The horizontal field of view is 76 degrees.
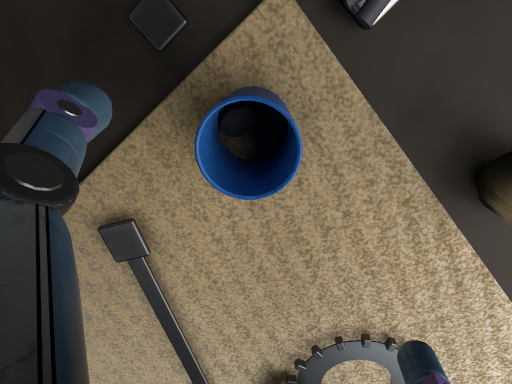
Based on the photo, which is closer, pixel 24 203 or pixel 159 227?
pixel 24 203

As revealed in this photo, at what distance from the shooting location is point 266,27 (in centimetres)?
28.5

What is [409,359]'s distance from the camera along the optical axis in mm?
184

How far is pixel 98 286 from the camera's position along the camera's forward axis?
0.411 meters

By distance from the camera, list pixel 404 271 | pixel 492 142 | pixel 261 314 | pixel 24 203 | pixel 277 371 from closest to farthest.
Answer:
1. pixel 24 203
2. pixel 492 142
3. pixel 404 271
4. pixel 261 314
5. pixel 277 371

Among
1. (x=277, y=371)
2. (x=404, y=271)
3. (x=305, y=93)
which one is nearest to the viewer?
(x=305, y=93)

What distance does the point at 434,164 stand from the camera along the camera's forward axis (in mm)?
339

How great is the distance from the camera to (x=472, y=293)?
39.6 cm

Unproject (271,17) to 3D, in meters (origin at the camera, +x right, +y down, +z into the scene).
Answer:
(0.013, -0.151, 0.282)

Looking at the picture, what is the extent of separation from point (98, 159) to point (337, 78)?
25.8cm

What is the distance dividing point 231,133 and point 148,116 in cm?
8.7

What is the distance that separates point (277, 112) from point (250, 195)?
9.9 cm

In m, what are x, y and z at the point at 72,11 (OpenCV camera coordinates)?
(-0.165, -0.162, 0.292)

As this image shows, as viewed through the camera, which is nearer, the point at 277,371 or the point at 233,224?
the point at 233,224

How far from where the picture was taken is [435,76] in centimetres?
30.4

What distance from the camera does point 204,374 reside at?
0.463 meters

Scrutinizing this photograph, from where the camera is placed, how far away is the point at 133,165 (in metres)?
0.342

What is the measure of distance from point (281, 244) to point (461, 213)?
0.663 feet

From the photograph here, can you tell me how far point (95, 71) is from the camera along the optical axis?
0.313 metres

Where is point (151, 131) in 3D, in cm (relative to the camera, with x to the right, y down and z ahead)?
(-10.5, -6.1, 32.7)

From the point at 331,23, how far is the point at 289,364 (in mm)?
426

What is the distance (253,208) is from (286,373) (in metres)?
0.267

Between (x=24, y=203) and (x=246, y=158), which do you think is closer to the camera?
(x=24, y=203)
